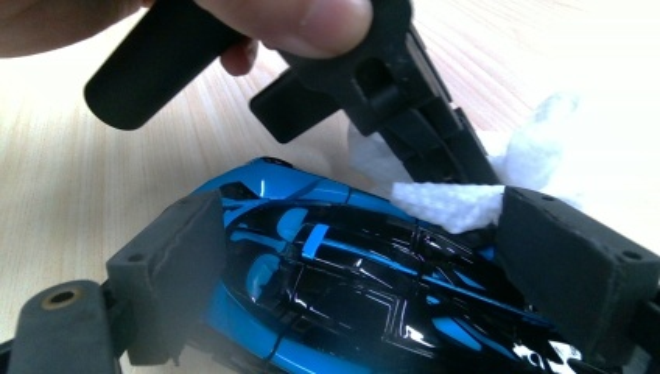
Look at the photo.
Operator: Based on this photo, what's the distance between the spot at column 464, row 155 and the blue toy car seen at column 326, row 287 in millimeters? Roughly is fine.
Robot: The real-world distance between the spot at column 464, row 155 and the blue toy car seen at column 326, row 287 is approximately 58 mm.
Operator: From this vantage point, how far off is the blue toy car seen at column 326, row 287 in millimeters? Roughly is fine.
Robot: The blue toy car seen at column 326, row 287 has a depth from the camera of 89 mm.
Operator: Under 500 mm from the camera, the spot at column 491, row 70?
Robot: yes
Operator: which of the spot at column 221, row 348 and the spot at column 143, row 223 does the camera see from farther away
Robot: For the spot at column 221, row 348 versus the spot at column 143, row 223, the deeper object is the spot at column 143, row 223.
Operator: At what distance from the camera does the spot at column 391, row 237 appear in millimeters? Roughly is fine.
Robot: Looking through the camera, the spot at column 391, row 237 is about 97 mm away.
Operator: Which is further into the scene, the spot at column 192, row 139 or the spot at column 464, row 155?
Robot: Of the spot at column 192, row 139 and the spot at column 464, row 155, the one sitting further away is the spot at column 192, row 139.
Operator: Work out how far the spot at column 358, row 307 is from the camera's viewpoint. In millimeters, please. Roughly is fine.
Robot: Along the camera's viewing axis, the spot at column 358, row 307 is 85 mm out.
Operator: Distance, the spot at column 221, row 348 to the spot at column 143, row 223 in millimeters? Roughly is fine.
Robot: The spot at column 221, row 348 and the spot at column 143, row 223 sit about 80 mm from each other.
